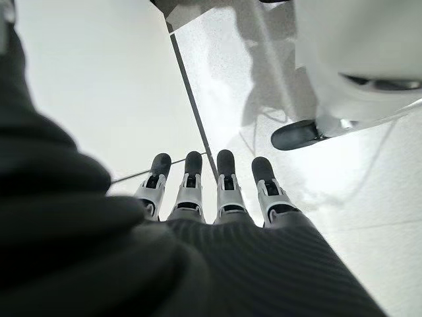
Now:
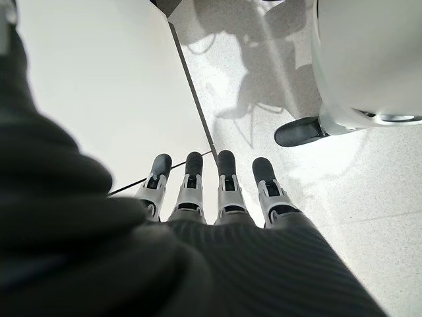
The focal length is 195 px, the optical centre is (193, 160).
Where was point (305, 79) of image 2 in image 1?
[303, 81]
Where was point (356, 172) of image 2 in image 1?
[354, 177]
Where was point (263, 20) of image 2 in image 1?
[261, 22]
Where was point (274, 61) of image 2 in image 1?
[272, 63]
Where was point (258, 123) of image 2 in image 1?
[255, 126]
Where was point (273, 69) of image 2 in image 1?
[271, 70]
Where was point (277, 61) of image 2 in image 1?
[274, 62]
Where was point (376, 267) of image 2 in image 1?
[375, 277]
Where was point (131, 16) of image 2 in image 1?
[125, 12]
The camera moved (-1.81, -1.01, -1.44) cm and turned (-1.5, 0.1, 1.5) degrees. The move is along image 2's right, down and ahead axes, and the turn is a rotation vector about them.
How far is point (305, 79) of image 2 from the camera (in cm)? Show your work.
Same point in image 1: (303, 81)
Lens distortion: small
Without the rotation = (303, 81) rotated by (1.5, -0.1, -1.5) degrees = (302, 72)
Shift in y = 72 − 79 = -7 px, too small to triangulate
Depth by eye ≈ 51.2 cm
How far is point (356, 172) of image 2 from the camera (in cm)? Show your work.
Same point in image 1: (354, 177)
Lens distortion: small
Without the rotation = (354, 177) rotated by (1.5, -0.1, -1.5) degrees = (353, 168)
Shift in y = 168 − 172 = -4 px, too small to triangulate
Depth by eye ≈ 49.9 cm
